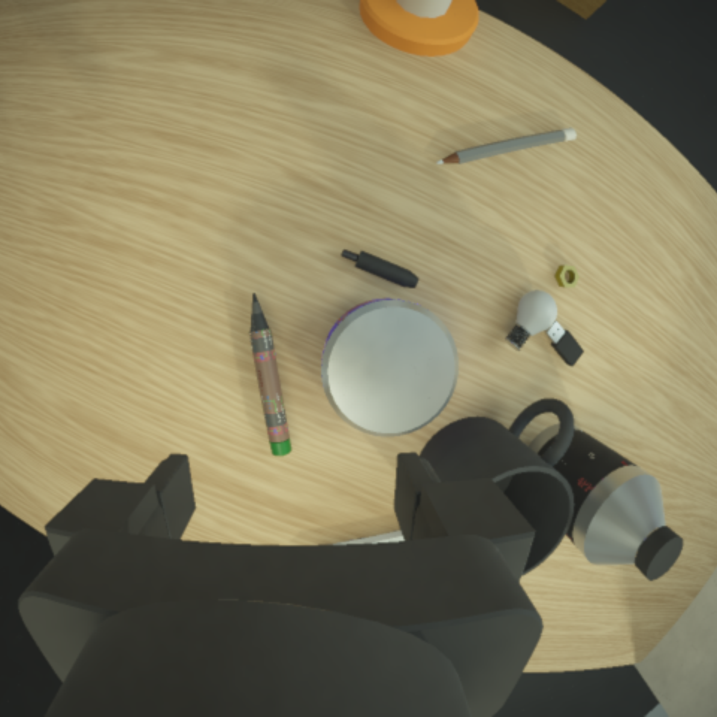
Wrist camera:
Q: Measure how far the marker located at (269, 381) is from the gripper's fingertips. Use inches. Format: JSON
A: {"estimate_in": 4.4}
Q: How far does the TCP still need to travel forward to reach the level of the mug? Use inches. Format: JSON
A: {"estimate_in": 2.0}
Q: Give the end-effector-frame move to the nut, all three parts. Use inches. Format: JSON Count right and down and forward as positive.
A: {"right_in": 7.8, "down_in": -3.6, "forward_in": 4.5}
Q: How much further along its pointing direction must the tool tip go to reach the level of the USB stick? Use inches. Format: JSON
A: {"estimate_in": 4.3}
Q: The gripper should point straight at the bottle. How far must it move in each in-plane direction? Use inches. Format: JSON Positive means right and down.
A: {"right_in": 7.1, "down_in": 1.6}
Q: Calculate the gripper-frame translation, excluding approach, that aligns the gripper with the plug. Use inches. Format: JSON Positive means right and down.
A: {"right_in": 2.0, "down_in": -3.4}
